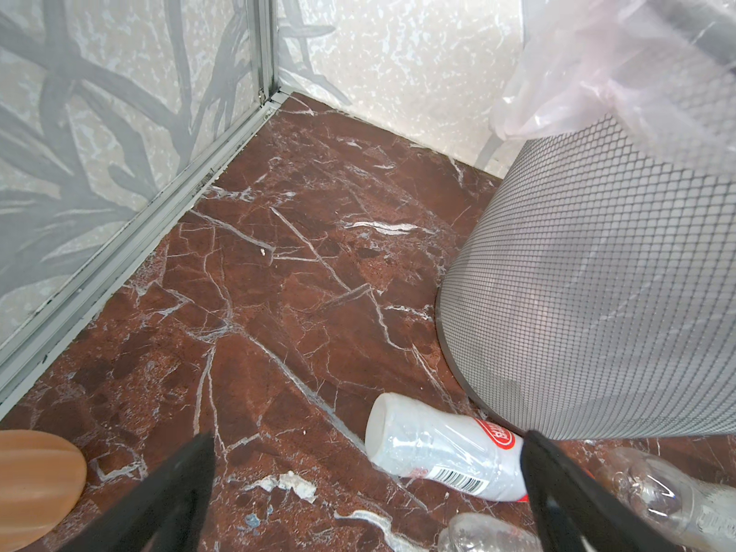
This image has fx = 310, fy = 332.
**Question:** How far is pixel (565, 107) from where the picture was taken? Report lengths in m.
**Answer:** 0.129

**Question:** From where this photo was taken, how far away is pixel (251, 170)? Report lengths in m.
**Answer:** 0.400

**Question:** Work out which of pixel (552, 409) and pixel (229, 85) is closer to the camera.
**Answer:** pixel (552, 409)

**Question:** does the camera sit more than 0.066 m from pixel (4, 493)
**Answer:** Yes

**Question:** Which is at a greater distance from the camera, pixel (395, 124) or pixel (193, 19)?
**Answer:** pixel (395, 124)

